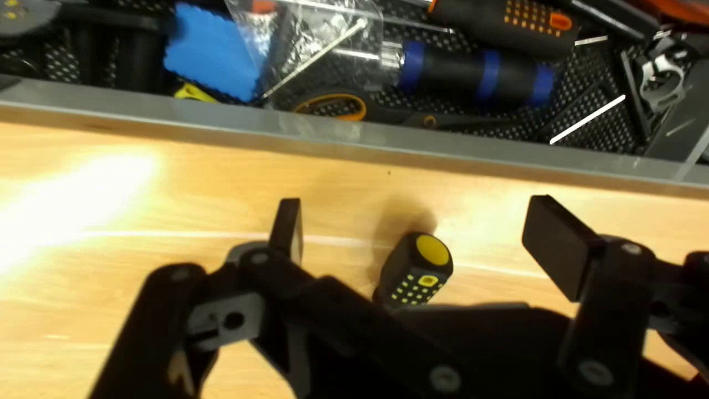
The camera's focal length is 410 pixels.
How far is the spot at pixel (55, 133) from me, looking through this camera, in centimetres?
Seen from the camera, the spot at pixel (55, 133) lies at a depth of 20.2cm.
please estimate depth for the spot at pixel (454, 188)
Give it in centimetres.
As far as I can tell, the spot at pixel (454, 188) is 24.3cm from the camera.
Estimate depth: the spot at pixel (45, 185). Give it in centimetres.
As far as I can tell, the spot at pixel (45, 185) is 21.4cm from the camera.
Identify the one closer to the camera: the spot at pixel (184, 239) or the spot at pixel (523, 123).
The spot at pixel (184, 239) and the spot at pixel (523, 123) differ in depth, and the closer of them is the spot at pixel (184, 239).
